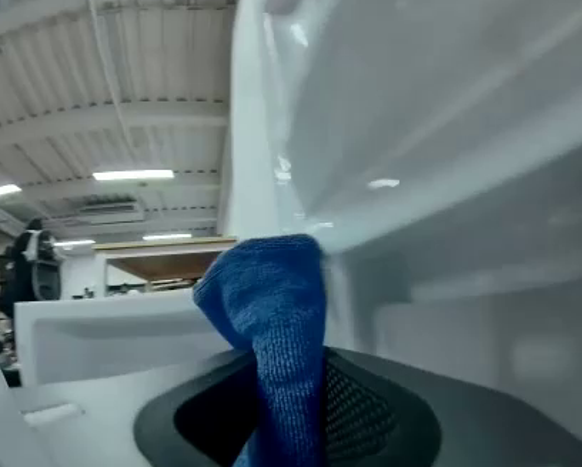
depth of pixel column 288, row 350 0.08 metres
Distance of pixel column 333, row 382 from the lens? 0.08 metres
Hey, which is nearer the camera, pixel column 151, row 119 or pixel column 264, row 270? pixel column 264, row 270
Answer this for the image: pixel column 177, row 110 closer to the camera than pixel column 203, row 54? no
